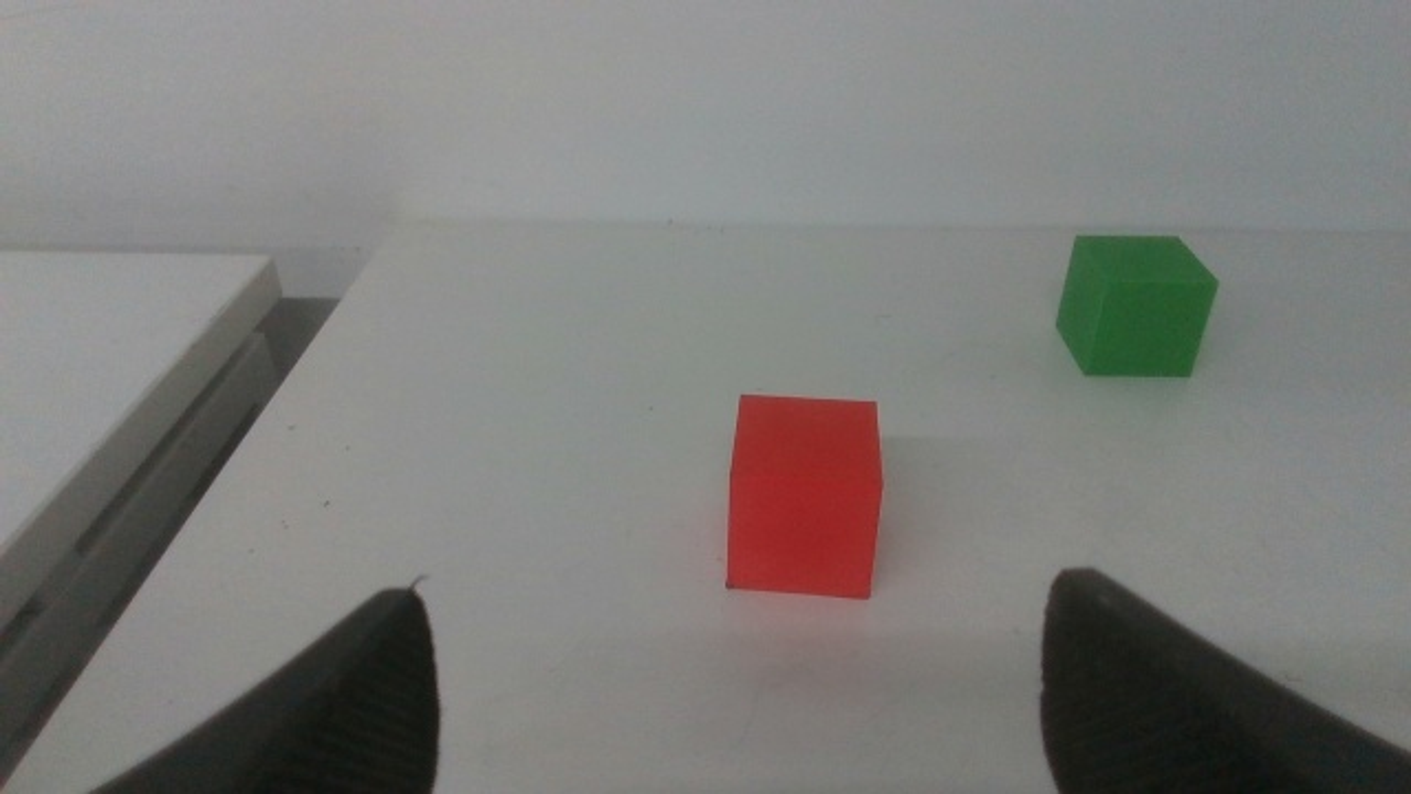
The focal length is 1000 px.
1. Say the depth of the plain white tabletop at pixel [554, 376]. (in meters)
0.477 m
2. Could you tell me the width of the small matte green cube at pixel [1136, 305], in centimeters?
7.0 cm
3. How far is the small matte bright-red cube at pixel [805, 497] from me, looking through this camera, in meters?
0.329 m
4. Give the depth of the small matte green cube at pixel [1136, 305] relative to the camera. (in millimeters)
461 mm
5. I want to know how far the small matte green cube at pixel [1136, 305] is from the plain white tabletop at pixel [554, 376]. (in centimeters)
27.3 cm
